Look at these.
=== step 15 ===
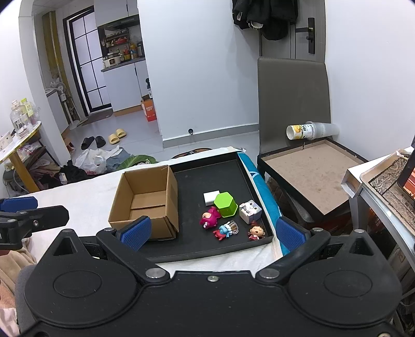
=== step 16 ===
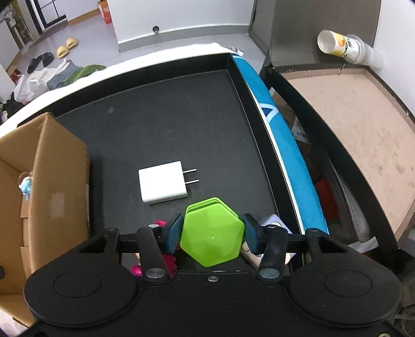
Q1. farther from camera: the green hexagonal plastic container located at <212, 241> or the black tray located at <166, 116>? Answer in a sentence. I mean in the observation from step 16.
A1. Of the green hexagonal plastic container located at <212, 241> and the black tray located at <166, 116>, the more remote from the camera is the black tray.

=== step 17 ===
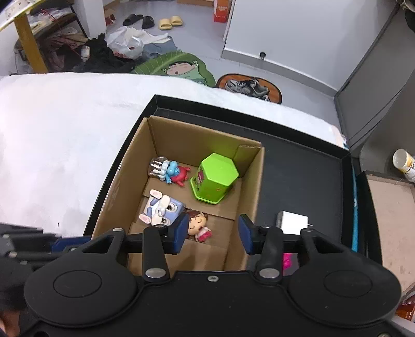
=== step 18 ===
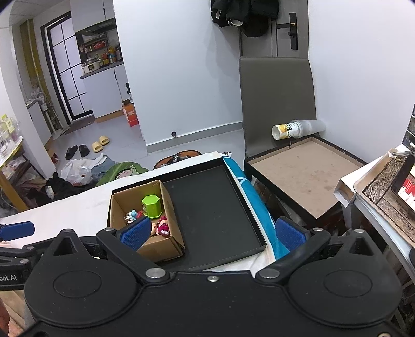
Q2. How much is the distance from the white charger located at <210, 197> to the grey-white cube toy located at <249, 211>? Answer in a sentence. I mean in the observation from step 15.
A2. The distance from the white charger located at <210, 197> to the grey-white cube toy located at <249, 211> is 13.2 cm.

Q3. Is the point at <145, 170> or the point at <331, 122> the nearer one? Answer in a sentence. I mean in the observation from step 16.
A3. Looking at the point at <145, 170> and the point at <331, 122>, the camera sits closer to the point at <145, 170>.

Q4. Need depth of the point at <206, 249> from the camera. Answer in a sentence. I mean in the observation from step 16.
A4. Looking through the camera, the point at <206, 249> is about 12.6 cm away.

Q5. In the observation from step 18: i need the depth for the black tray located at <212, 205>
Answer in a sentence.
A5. The black tray located at <212, 205> lies at roughly 56.8 cm from the camera.

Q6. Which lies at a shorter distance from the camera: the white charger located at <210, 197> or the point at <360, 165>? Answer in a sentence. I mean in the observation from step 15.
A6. From the camera's viewpoint, the closer of the white charger located at <210, 197> and the point at <360, 165> is the point at <360, 165>.

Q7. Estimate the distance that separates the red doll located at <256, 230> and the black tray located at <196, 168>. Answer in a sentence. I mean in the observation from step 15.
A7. A straight line from the red doll located at <256, 230> to the black tray located at <196, 168> would be 33.5 cm long.

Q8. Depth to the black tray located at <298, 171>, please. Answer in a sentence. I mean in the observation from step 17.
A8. Measured from the camera, the black tray located at <298, 171> is 33.6 cm away.

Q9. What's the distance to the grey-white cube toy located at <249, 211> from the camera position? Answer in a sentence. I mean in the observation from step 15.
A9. Measured from the camera, the grey-white cube toy located at <249, 211> is 47.7 cm away.

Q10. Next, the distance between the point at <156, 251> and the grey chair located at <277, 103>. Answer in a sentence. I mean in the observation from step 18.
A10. The distance from the point at <156, 251> to the grey chair located at <277, 103> is 73.5 cm.

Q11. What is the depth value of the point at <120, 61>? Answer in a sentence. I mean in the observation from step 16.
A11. The camera is separated from the point at <120, 61> by 98.7 cm.

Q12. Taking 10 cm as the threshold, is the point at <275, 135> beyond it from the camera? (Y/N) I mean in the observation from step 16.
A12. Y

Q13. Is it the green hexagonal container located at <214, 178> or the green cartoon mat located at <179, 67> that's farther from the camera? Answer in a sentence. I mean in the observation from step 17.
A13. Measured from the camera, the farther of the green hexagonal container located at <214, 178> and the green cartoon mat located at <179, 67> is the green cartoon mat.

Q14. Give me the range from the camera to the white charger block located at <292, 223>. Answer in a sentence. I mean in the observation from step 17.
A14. In camera coordinates, the white charger block located at <292, 223> has a depth of 27.5 cm.

